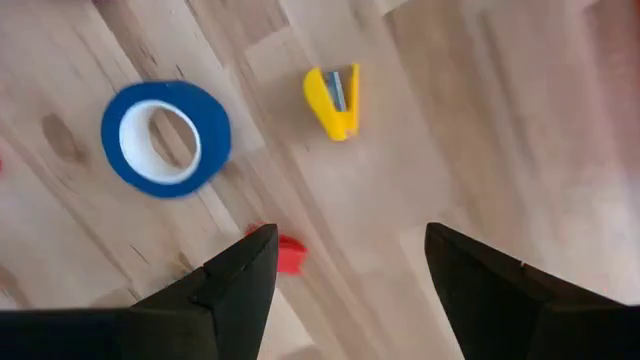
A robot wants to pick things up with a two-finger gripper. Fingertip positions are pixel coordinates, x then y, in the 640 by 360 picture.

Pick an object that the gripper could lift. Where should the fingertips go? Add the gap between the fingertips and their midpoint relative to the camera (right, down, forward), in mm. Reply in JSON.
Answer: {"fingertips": [[139, 63], [207, 200]], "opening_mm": 85, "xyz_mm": [-86, -26, 187]}

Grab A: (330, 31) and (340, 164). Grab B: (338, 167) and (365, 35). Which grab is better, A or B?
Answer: A

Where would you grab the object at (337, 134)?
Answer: [[287, 103], [376, 101]]

